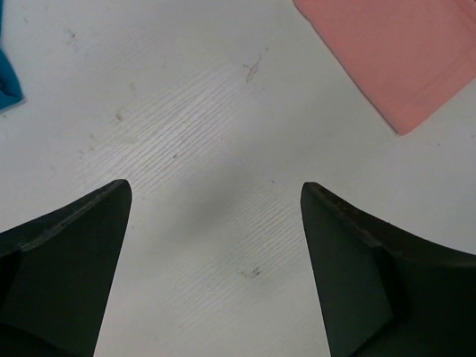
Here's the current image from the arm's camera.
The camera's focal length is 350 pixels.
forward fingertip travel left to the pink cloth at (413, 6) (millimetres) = 233
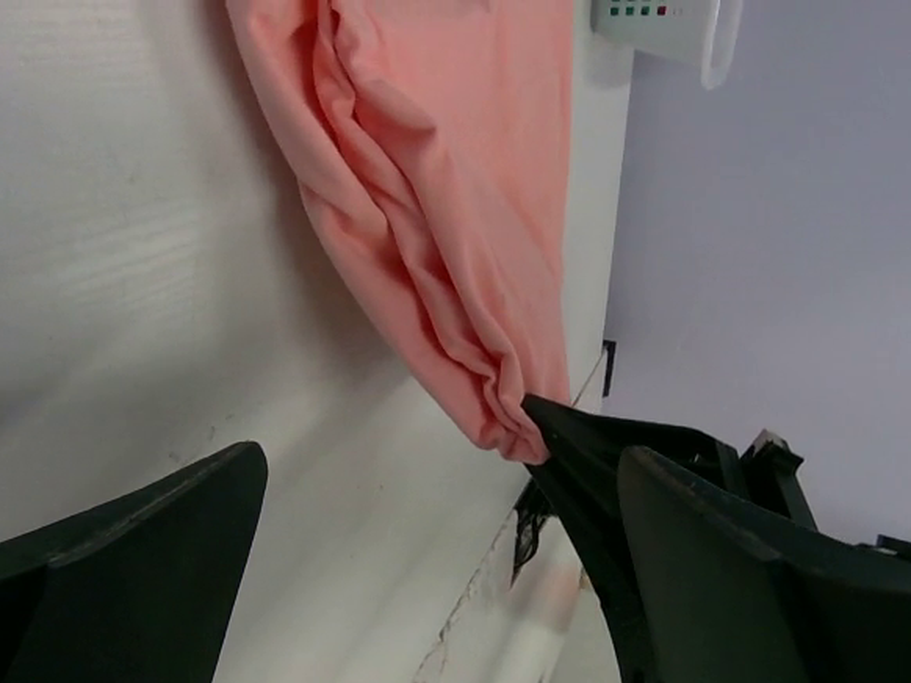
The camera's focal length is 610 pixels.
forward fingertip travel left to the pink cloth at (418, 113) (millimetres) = 110
